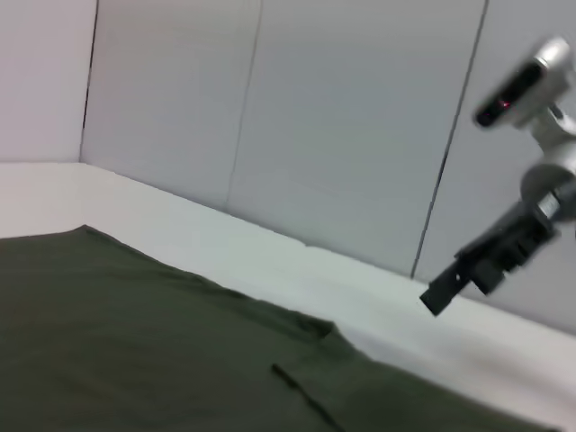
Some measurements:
Q: Report the depth value at the surface at (380, 62).
A: Roughly 0.892 meters.
Q: depth from camera for the surface at (26, 418)
A: That's 0.367 meters.
Q: What distance is the surface at (333, 220) from the camera at?
A: Depth: 0.963 meters.
Q: Next, the distance between the surface at (176, 222) and the surface at (380, 62).
A: Looks like 0.424 meters.
Q: how far away is the surface at (22, 41) from the surface at (333, 220)
A: Around 0.663 meters.
Q: How far from the surface at (26, 418) is the surface at (238, 156)?
A: Straight line: 0.719 meters.
